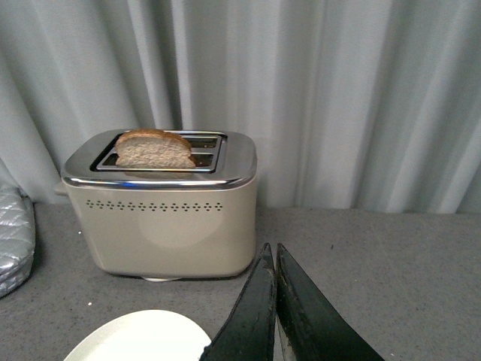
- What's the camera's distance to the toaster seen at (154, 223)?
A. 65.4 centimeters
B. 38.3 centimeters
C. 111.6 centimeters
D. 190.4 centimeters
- B
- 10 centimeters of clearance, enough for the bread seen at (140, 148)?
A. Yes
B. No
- A
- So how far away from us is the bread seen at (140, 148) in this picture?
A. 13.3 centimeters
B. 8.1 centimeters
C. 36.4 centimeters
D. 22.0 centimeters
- C
